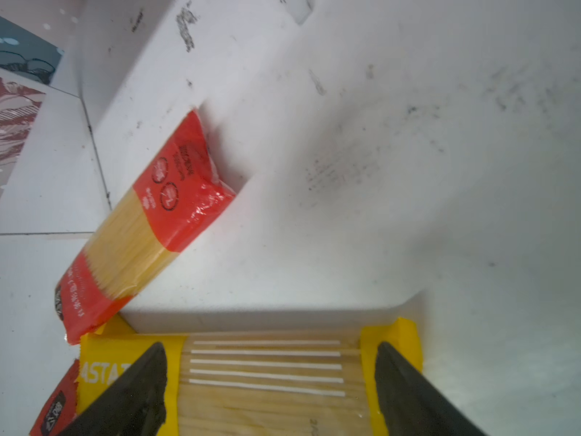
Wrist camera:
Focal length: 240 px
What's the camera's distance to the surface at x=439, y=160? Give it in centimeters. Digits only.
13.4
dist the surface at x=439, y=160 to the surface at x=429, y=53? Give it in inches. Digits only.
2.1
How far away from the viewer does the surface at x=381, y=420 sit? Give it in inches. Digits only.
4.7
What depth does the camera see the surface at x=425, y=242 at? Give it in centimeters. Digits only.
13.6
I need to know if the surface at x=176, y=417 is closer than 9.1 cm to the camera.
No
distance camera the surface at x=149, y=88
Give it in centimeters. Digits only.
25.1
